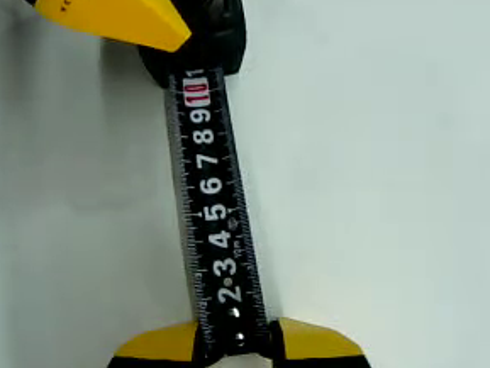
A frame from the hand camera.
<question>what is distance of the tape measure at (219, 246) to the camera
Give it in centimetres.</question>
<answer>Around 12.0 cm.</answer>
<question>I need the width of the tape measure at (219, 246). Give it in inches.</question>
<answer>0.9 in</answer>
